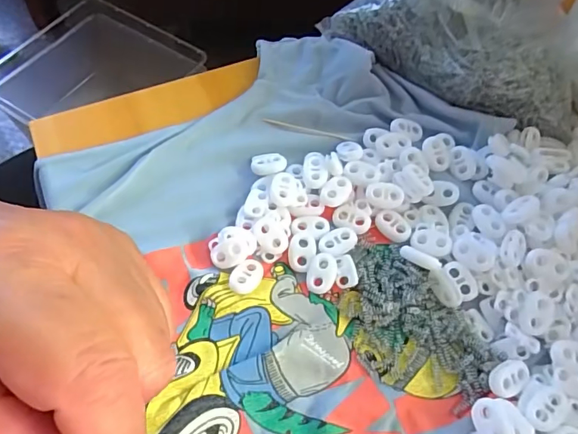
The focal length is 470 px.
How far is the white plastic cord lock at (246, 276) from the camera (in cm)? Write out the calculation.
Edge pixels: (246, 259), (246, 294)
Real size ≈ 1.9 cm
Size in the image = 294 - 259 = 35 px
Depth = focal length * real size / size in the image = 470 * 1.9 / 35 = 25.5 cm
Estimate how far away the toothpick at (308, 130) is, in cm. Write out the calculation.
Edge pixels: (263, 120), (354, 140)
Real size ≈ 6.1 cm
Size in the image = sqrt((354 - 263)^2 + (140 - 120)^2) = 93 px
Depth = focal length * real size / size in the image = 470 * 6.1 / 93 = 30.8 cm
